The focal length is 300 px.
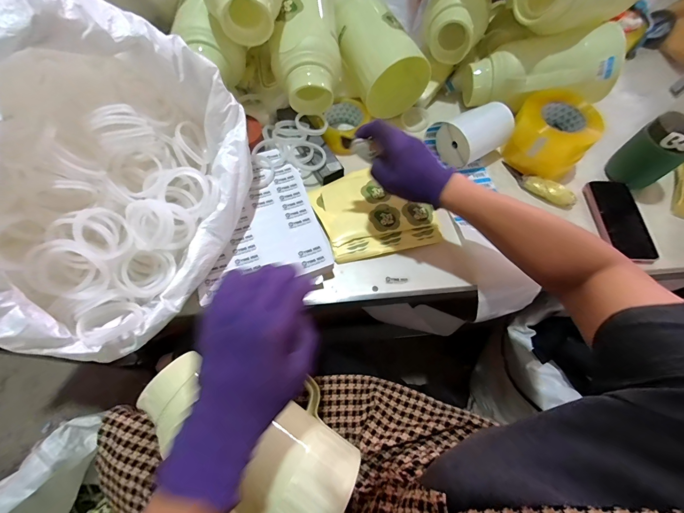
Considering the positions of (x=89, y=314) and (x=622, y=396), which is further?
(x=89, y=314)

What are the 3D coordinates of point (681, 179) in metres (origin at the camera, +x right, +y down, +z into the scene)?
(0.637, -0.144, 0.567)

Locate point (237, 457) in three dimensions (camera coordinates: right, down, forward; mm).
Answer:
(-70, 134, 202)

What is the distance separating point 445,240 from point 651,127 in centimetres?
38.1

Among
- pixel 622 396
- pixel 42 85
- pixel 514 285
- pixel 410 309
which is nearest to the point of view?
pixel 622 396

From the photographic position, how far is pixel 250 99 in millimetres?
617

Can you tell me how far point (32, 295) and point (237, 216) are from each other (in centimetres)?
24.7

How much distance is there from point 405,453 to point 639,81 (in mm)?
950

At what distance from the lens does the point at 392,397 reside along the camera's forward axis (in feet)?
1.436

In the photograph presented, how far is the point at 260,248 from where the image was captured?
478 mm

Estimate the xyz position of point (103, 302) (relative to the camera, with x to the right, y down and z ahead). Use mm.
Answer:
(-288, 55, 364)

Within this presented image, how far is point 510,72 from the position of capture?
0.563 meters

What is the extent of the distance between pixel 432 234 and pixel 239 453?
42.3cm

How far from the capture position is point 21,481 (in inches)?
21.22

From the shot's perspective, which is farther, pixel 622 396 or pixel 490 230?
pixel 490 230

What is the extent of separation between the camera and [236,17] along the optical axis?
18.29 inches

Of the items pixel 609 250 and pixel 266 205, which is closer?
pixel 609 250

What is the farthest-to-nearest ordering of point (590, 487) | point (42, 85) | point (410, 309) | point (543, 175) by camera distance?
point (410, 309) > point (543, 175) > point (42, 85) > point (590, 487)

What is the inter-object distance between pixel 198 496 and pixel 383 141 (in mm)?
402

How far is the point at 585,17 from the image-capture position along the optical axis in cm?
51.8

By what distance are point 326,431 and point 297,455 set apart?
58 millimetres

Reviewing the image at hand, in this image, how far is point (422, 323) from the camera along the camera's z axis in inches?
28.06

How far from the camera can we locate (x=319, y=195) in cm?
54.7
